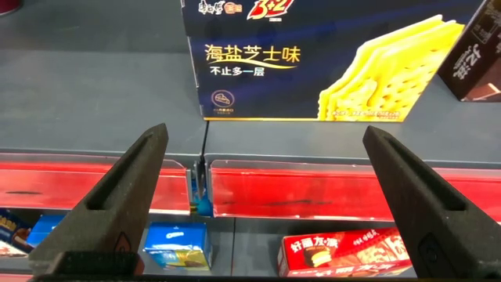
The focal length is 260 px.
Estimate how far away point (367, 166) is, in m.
0.183
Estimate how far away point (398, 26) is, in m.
0.147
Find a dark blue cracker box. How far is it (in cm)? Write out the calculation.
Pixel: (329, 59)
Edges: (192, 61), (443, 61)
Span in pixels = 443 - 192 = 251 px
Physical span ≈ 16.3 cm
Depth = focal length * physical span / span in pixels = 260 * 16.3 / 251 = 16.9 cm
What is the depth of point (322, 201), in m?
0.189
